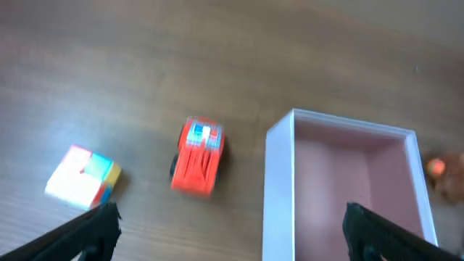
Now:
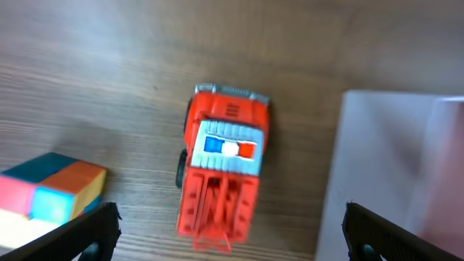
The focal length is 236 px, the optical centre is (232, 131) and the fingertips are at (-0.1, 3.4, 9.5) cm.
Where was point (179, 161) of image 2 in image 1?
[172, 162]
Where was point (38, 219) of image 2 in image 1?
[88, 174]
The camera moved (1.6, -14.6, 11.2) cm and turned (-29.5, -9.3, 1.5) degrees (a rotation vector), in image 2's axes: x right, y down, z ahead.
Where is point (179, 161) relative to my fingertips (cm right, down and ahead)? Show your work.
Match in image 1: (172, 162)
Lens distortion: small
Corrected for the turn = (172, 162) rotated by (29.5, 9.3, -1.5) degrees = (209, 37)
Parallax in y = 37 − 161 = -124 px
Pixels from centre = 37 − 131 = -94 px
Depth = (focal length × move down − pixels from centre × move ahead) ÷ parallax = (236 × (-14.6) − (-94) × 11.2) ÷ (-124) = (-3445.6 − (-1052.8)) ÷ (-124) = -2392.8 ÷ (-124) = 19.3 cm
Right of the camera = (x − centre x) × depth ÷ focal length = (179 − 232) × 19.3 ÷ 236 = -4.3 cm
Down from the camera = (y − centre y) × depth ÷ focal length = (161 − 131) × 19.3 ÷ 236 = 2.5 cm
From the fingertips = (right, down, depth) − fingertips = (-4.3, 2.5, 19.3) − (-0.1, 3.4, 9.5) = (-4.2, -0.9, 9.8) cm
If I closed now, would that point be between the fingertips? no
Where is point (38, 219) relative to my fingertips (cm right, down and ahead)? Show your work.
Match in image 1: (88, 174)
Lens distortion: small
Corrected for the turn = (88, 174) rotated by (29.5, 9.3, -1.5) degrees = (132, 53)
Parallax in y = 53 − 219 = -166 px
Pixels from centre = 53 − 131 = -78 px
Depth = (focal length × move down − pixels from centre × move ahead) ÷ parallax = (236 × (-14.6) − (-78) × 11.2) ÷ (-166) = (-3445.6 − (-873.6)) ÷ (-166) = -2572 ÷ (-166) = 15.5 cm
Right of the camera ≈ -12.9 cm
Down from the camera ≈ 5.9 cm
From the fingertips = (right, down, depth) − fingertips = (-12.9, 5.9, 15.5) − (-0.1, 3.4, 9.5) = (-12.8, 2.5, 6.0) cm
If I closed now, would that point be between the fingertips? no
